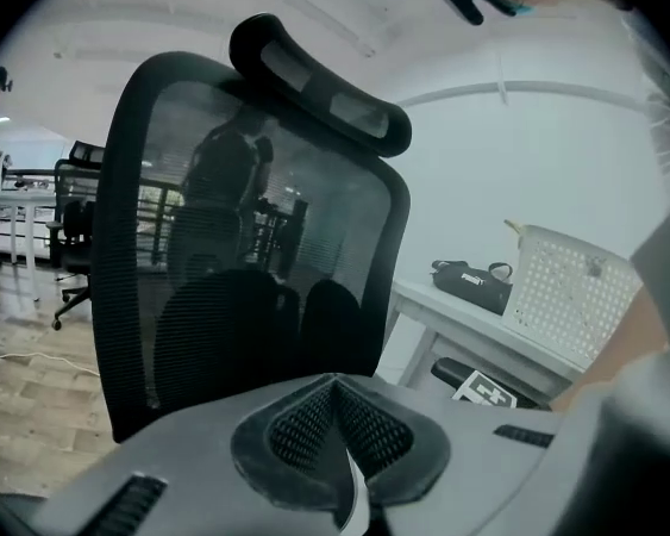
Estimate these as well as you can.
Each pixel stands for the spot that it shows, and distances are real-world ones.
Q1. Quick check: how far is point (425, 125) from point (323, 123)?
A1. about 50.8 inches

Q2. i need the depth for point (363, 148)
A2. about 11.9 inches

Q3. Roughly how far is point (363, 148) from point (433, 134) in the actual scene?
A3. about 44.9 inches

